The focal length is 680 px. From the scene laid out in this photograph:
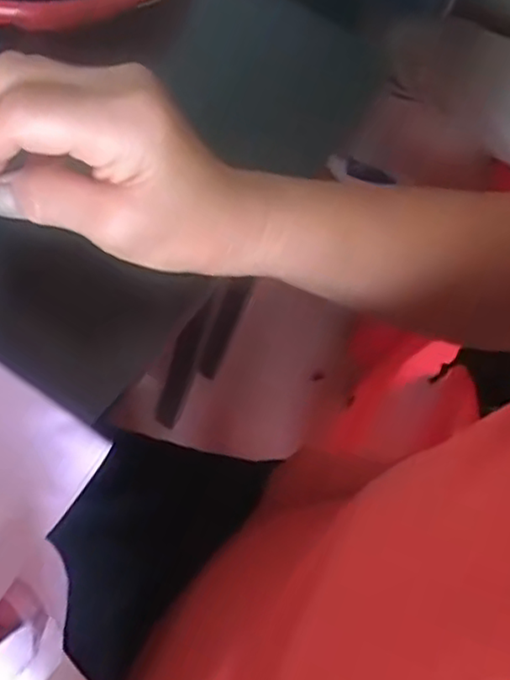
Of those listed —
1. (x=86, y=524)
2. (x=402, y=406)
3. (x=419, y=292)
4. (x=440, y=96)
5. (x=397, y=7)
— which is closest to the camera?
(x=419, y=292)

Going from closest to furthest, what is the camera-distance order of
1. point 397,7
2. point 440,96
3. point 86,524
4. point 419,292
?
point 419,292, point 86,524, point 397,7, point 440,96

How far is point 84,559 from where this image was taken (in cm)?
47.6

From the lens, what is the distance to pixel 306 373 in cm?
114.8

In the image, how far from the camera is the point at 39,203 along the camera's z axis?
26.3 cm

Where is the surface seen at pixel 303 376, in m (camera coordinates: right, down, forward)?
(0.079, 0.060, 1.155)

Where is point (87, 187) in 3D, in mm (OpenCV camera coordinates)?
(-65, -60, 257)

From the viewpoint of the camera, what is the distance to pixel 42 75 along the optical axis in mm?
249

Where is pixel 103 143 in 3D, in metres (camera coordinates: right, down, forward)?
(-0.056, -0.072, 0.241)

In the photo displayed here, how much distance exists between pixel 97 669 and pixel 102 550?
0.090m

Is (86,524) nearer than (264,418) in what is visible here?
Yes

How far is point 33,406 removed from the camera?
0.282m

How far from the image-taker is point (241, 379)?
45.76 inches

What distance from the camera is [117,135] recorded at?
239mm

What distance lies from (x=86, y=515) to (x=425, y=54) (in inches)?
25.92

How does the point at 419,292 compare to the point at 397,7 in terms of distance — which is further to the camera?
the point at 397,7

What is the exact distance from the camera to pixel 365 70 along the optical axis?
850 millimetres

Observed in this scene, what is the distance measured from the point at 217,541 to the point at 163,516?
41 millimetres

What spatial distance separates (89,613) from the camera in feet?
1.584

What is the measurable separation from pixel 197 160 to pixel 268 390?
0.922 m

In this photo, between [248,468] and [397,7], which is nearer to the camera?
[248,468]

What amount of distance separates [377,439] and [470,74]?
0.601 m
